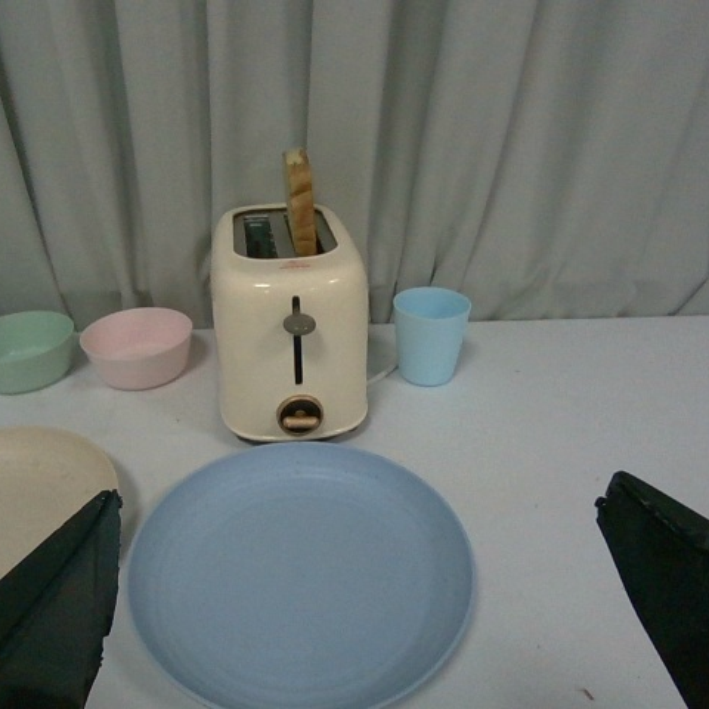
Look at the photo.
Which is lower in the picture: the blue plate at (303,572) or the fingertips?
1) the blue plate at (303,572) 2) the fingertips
1
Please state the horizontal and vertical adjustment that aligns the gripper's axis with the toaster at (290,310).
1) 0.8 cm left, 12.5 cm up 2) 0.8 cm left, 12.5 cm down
2
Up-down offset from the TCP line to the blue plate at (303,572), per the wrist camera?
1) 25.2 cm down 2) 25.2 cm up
1
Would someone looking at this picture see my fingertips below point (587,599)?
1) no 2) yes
1
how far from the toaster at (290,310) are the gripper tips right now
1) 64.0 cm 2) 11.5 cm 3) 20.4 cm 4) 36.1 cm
4
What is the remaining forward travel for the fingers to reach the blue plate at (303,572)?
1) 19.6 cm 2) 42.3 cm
1
